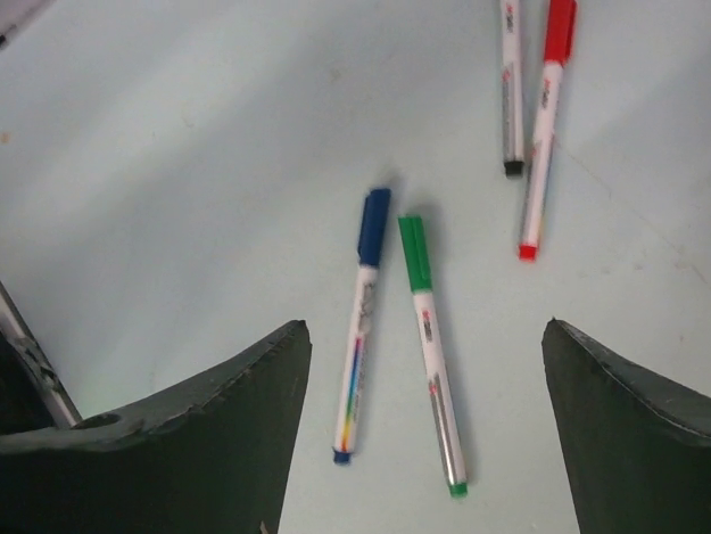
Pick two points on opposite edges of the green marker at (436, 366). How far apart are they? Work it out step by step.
Actual size ≈ 13.7 cm
Endpoints: (409, 215), (459, 495)
Size in pixels = √((459 - 409)² + (495 - 215)²) = 284 px
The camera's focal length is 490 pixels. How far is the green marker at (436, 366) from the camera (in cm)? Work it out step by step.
Distance = focal length × actual size / size in pixels = 490 × 13.7 / 284 = 23.6 cm
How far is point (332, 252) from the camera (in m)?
0.26
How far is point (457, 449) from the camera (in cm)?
23.8
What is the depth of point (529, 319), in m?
0.24
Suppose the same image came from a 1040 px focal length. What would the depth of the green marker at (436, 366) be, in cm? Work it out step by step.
Distance = focal length × actual size / size in pixels = 1040 × 13.7 / 284 = 50.2 cm
